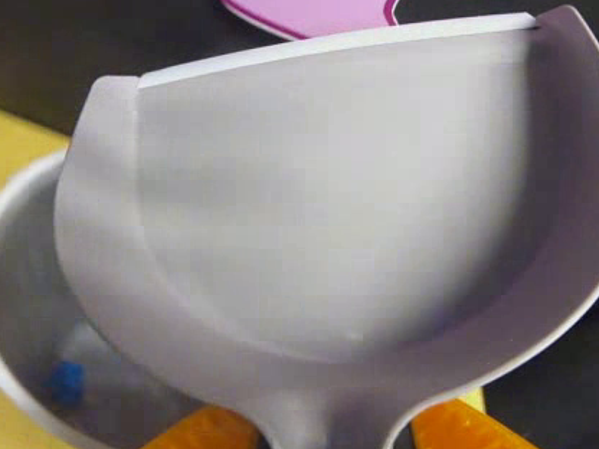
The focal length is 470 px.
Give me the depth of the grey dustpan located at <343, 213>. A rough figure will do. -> 15 centimetres
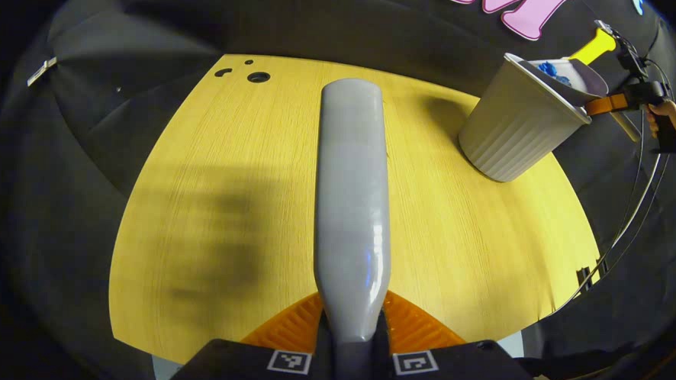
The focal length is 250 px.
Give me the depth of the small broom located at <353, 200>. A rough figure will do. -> 11 centimetres
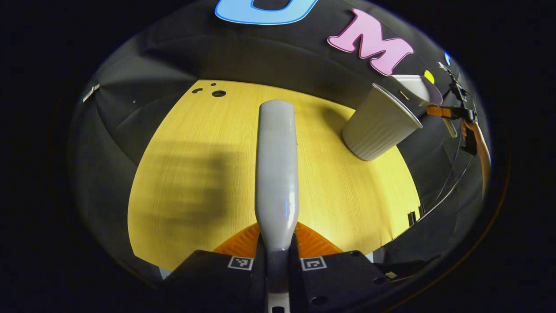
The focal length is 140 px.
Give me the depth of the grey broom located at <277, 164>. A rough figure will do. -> 11 centimetres
